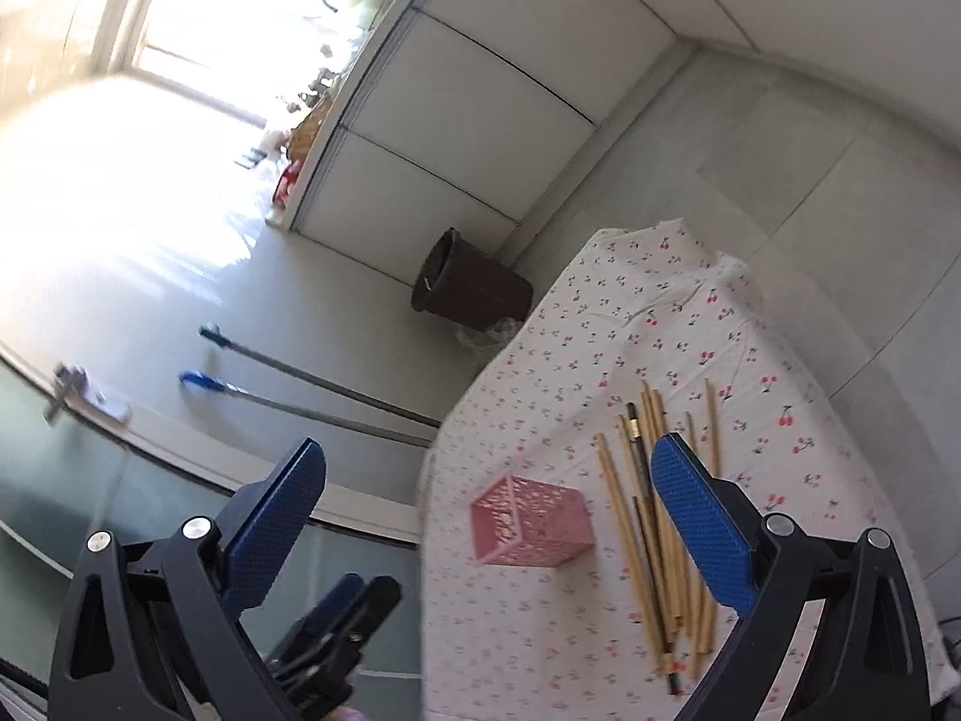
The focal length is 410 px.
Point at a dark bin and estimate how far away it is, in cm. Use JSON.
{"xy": [461, 283], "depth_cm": 109.3}
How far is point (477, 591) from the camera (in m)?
0.466
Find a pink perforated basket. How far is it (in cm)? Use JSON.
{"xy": [524, 522], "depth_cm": 34.8}
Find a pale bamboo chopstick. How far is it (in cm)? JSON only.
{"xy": [612, 480], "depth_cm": 37.4}
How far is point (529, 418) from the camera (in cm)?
53.1
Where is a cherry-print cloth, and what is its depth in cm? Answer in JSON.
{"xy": [535, 659], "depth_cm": 33.2}
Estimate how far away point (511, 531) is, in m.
0.348
